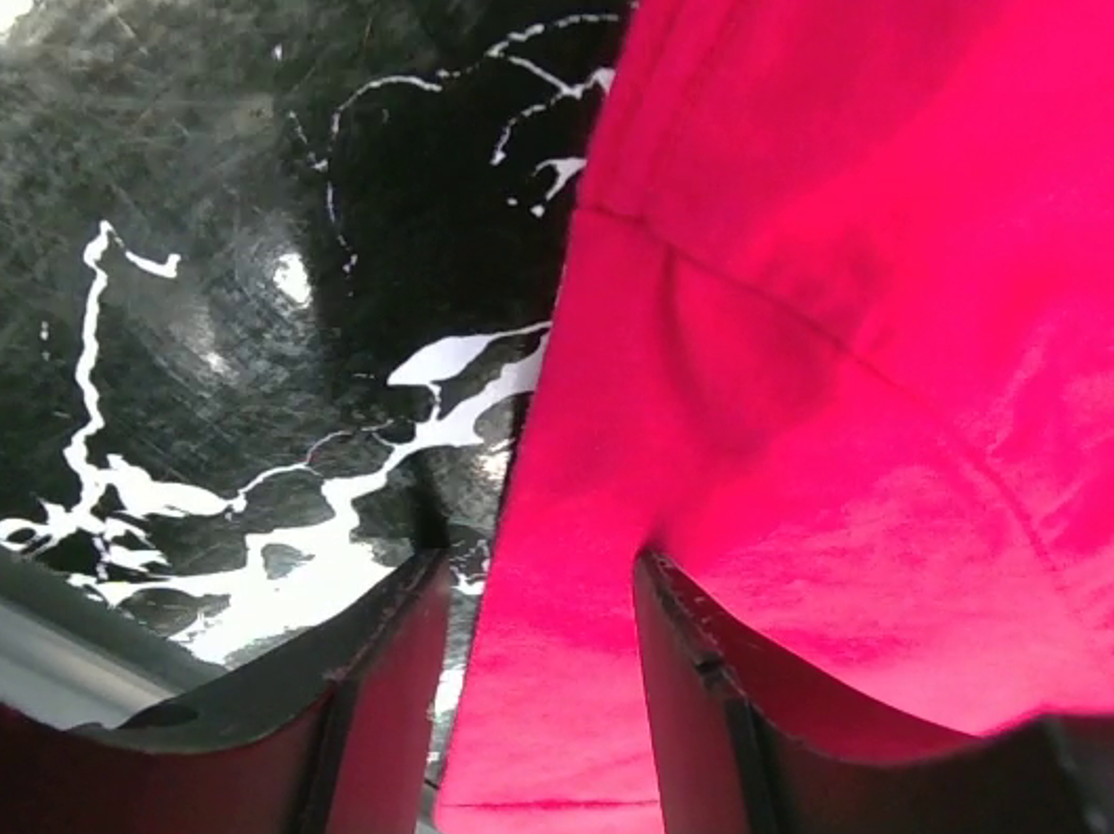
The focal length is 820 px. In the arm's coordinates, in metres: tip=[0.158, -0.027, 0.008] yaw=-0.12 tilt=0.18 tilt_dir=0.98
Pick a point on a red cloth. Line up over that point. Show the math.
Red cloth: pixel (881, 358)
Where the gripper would land: (534, 568)
Offset right in the picture ≈ 0.052 m
Offset up in the picture ≈ 0.045 m
Picture right, in the arm's axes = (cos(yaw), sin(yaw)) = (cos(-0.12), sin(-0.12)) = (0.993, -0.120)
Picture up, in the arm's axes = (-sin(yaw), cos(yaw)) = (0.120, 0.993)
Move = offset right * picture right + offset up * picture up = 0.052 * (0.993, -0.120) + 0.045 * (0.120, 0.993) = (0.057, 0.038) m
Target = tip + move = (0.158, -0.027) + (0.057, 0.038) = (0.215, 0.011) m
Distance to move = sqrt(0.057^2 + 0.038^2) = 0.069 m
Lined up already (within 0.02 m)? 0.069 >= 0.02, so no
